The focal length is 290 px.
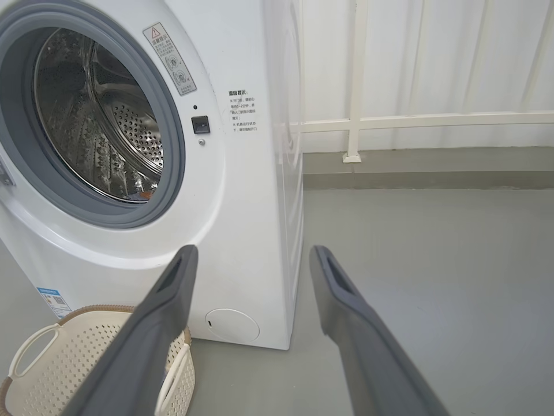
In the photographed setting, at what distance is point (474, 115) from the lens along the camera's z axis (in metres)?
1.030

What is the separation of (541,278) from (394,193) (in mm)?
462

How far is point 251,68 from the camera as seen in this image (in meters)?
0.292

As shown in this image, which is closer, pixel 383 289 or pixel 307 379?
pixel 307 379

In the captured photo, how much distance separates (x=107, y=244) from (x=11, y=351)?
0.415 m

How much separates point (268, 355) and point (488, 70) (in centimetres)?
110.6

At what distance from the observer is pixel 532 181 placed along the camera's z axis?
100.1 cm

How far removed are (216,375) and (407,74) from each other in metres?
1.080

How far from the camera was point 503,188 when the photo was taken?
1026 mm

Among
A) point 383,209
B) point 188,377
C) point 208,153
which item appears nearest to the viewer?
point 208,153

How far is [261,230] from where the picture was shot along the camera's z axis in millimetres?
396

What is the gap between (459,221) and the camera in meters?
0.895

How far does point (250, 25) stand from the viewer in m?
0.273

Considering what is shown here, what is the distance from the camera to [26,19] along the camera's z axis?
11.65 inches

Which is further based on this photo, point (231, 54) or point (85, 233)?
point (85, 233)

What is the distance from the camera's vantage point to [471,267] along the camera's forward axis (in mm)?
735

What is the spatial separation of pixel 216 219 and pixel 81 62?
43.9cm

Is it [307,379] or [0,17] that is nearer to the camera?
[0,17]

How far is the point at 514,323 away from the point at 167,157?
28.22 inches

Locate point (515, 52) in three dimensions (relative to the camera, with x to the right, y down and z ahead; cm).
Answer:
(74.9, -48.9, 94.5)

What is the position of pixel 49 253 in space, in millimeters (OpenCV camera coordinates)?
(-436, 88, 494)

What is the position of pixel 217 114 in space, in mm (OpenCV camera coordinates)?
(-72, -113, 335)

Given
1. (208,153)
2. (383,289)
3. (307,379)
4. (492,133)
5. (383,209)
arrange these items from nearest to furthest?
(208,153) < (307,379) < (383,289) < (383,209) < (492,133)
